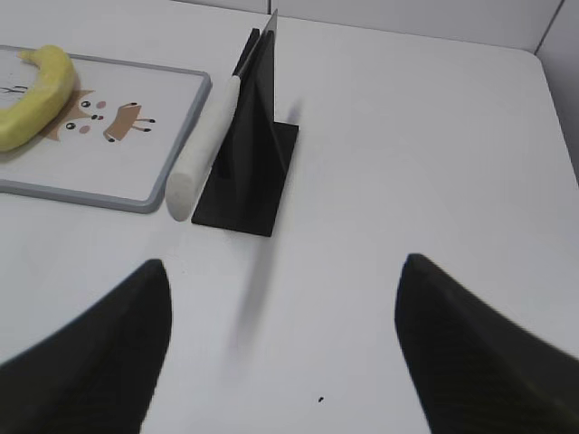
Left or right of the gripper: the stand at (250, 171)?
(1) right (2) left
Answer:
2
tcp to the handle along the approach axis, how far
(1) 309 mm (2) 174 mm
Answer:
2
Along the direction of approach, how far does the stand lie ahead of the tips?
(1) 538 mm (2) 298 mm
Answer:
2
Gripper needs to go left or right to reach the handle?
(1) left (2) right
Answer:
1
